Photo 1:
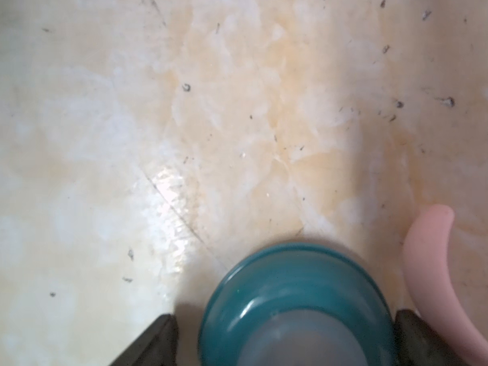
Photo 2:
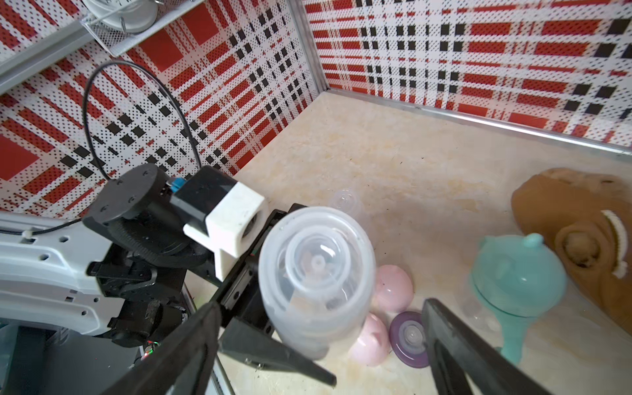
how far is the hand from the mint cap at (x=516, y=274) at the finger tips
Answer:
0.206 meters.
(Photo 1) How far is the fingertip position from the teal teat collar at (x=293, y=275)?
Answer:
0.028 meters.
